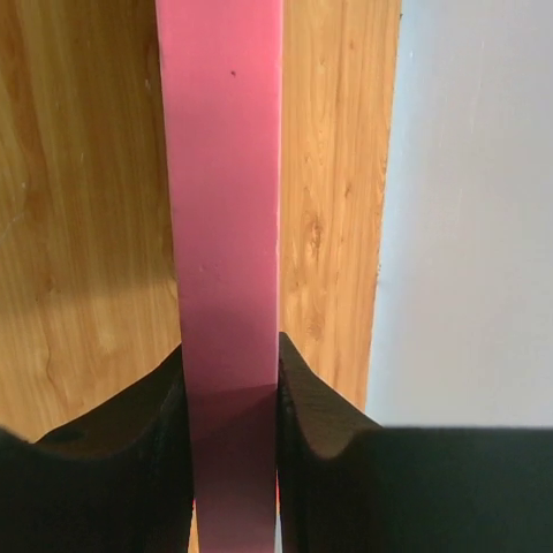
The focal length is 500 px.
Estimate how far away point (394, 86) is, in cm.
59.9
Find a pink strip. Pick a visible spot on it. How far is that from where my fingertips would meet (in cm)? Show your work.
Where the fingertips would meet: at (239, 339), depth ≈ 14.9 cm
Pink strip: at (218, 33), depth ≈ 7.5 cm
Ahead = object depth − fingertip depth = 7.5 − 14.9 = -7.4 cm
Right of the fingertips ≈ 0.0 cm
Down from the fingertips ≈ -5.6 cm
Straight-line distance = √(ahead² + right² + down²) = √((-7.4)² + 0.0² + (-5.6)²) = 9.3 cm
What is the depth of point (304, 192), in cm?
49.2
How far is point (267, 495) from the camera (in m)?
0.110
